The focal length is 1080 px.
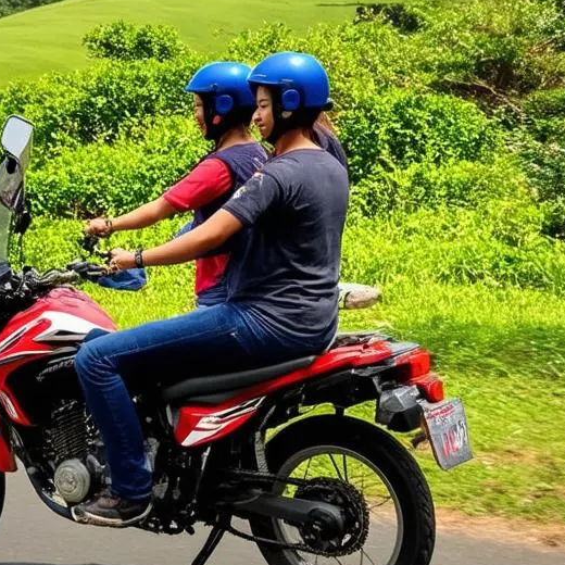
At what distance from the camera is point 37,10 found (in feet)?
208

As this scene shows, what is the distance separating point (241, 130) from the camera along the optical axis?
433 centimetres

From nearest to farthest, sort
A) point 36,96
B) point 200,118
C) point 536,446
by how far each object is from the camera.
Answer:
point 200,118 < point 536,446 < point 36,96

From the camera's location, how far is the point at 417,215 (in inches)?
573

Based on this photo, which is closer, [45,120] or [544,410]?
[544,410]

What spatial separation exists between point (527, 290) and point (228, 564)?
251 inches

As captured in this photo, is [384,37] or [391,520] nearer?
[391,520]

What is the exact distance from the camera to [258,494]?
3760mm

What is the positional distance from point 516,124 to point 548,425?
1755cm

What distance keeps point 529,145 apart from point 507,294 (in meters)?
9.41

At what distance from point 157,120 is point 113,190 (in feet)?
24.9

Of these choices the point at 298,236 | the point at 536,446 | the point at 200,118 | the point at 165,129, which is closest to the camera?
the point at 298,236

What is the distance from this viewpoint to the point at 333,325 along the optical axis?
12.1ft

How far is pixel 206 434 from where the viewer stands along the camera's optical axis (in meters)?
3.65

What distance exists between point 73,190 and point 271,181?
14.8m

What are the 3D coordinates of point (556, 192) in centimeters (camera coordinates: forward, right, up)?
(1520, 383, 126)

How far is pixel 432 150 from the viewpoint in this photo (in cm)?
1821

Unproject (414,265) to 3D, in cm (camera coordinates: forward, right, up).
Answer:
(1127, 137, 18)

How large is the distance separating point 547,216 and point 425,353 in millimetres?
10567

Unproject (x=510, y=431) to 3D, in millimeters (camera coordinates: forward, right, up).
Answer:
(5933, 1229, -805)

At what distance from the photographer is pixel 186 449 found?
12.3 feet

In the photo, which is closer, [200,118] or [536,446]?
[200,118]

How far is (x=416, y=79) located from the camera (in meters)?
24.2
